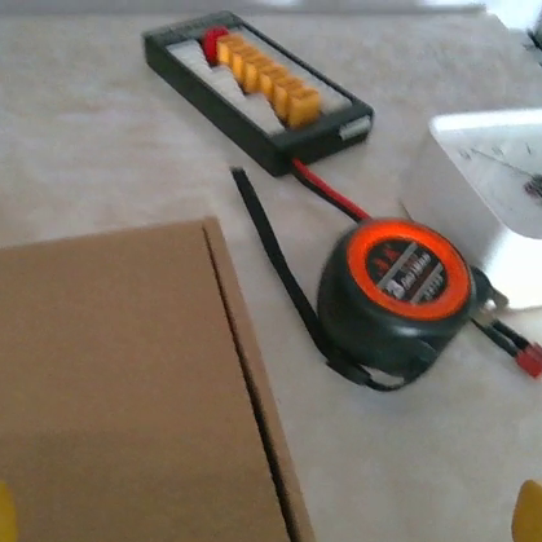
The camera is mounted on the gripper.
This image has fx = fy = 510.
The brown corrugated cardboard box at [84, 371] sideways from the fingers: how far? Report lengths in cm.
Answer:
left: 4.7
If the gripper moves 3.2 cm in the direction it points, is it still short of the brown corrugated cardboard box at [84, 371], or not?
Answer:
yes
